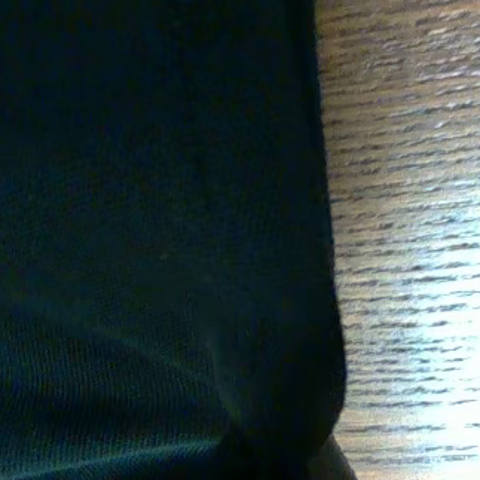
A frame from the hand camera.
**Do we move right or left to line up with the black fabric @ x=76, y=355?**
left

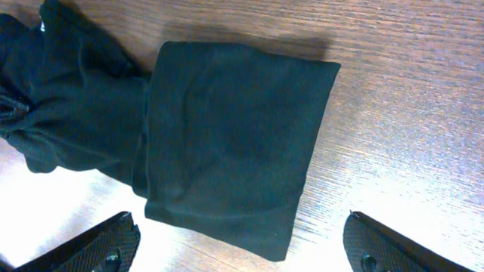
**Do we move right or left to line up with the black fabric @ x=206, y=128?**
left

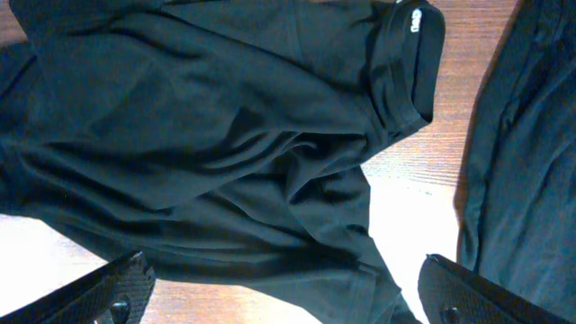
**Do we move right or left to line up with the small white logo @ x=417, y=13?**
right

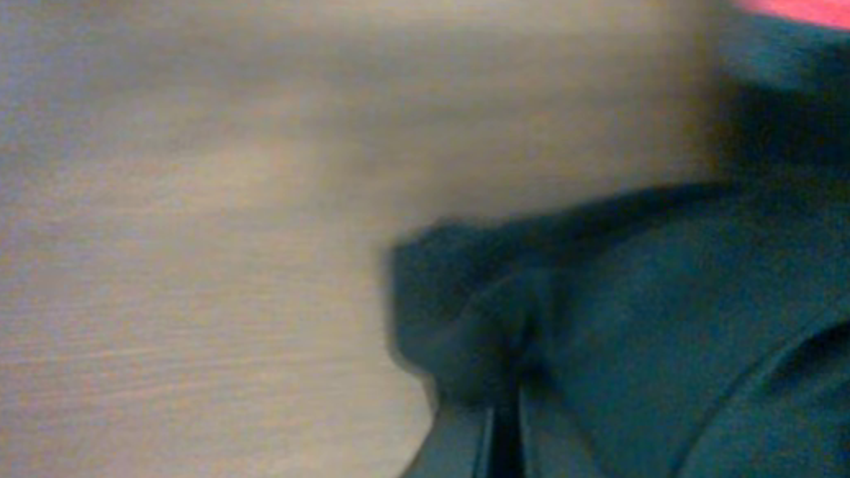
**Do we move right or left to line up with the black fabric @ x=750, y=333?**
right

